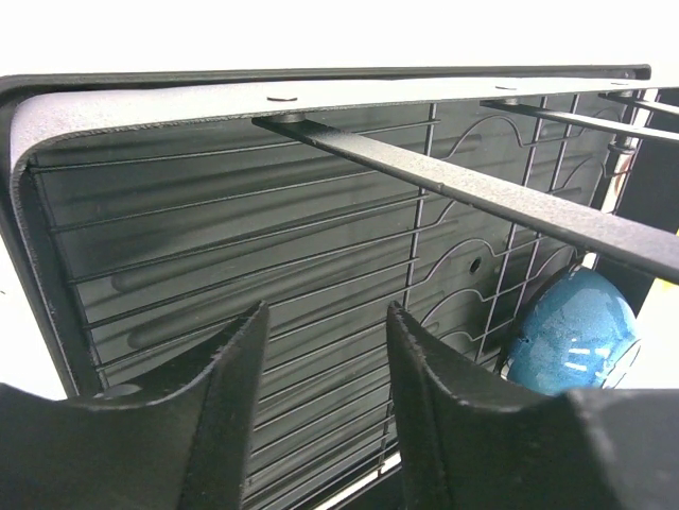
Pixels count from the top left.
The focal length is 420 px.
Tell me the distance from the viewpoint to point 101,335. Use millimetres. 171 mm.
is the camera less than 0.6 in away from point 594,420 No.
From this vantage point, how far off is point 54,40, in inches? 5.6 in.
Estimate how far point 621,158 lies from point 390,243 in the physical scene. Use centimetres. 23.4 cm.
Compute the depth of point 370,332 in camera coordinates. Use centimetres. 28.2 cm.
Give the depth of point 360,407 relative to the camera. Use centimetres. 31.0 cm.
